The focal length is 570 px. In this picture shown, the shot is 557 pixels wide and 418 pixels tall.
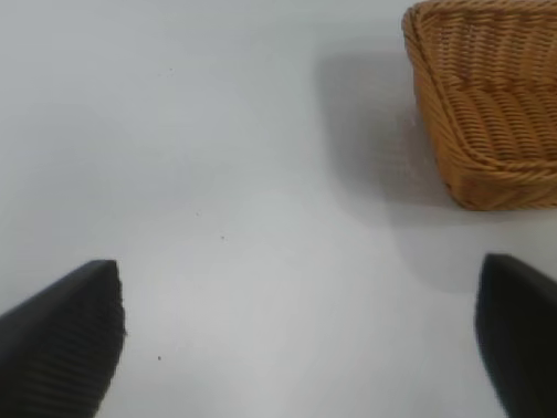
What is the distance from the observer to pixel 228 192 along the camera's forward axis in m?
0.440

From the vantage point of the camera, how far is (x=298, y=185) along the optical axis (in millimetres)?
448

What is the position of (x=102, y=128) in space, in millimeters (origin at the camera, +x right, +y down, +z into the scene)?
(-143, -66, 471)

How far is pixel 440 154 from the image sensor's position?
1.360ft

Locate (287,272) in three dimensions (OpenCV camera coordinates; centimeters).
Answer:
(0.7, 4.4, 40.3)

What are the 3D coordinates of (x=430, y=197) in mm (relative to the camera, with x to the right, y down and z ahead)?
(120, -9, 446)

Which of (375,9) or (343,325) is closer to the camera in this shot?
(343,325)

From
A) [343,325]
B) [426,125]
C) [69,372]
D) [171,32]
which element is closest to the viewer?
[69,372]

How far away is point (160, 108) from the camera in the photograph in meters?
0.487

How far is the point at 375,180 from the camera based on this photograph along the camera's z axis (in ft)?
1.488

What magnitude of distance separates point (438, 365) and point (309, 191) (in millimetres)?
157

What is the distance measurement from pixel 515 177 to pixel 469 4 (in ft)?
0.594

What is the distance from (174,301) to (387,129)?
23.0 cm

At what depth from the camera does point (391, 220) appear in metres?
0.432

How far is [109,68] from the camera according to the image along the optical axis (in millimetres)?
512

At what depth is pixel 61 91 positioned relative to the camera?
0.493 meters

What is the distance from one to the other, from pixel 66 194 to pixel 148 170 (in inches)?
2.39

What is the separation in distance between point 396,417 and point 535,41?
1.107 feet

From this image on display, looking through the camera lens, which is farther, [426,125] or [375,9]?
[375,9]

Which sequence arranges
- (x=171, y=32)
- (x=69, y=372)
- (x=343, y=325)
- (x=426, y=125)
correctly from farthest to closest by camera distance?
(x=171, y=32) → (x=426, y=125) → (x=343, y=325) → (x=69, y=372)

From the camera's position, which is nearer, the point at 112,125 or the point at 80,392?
the point at 80,392

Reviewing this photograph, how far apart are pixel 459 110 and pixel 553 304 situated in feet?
1.384

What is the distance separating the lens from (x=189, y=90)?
1.647 feet
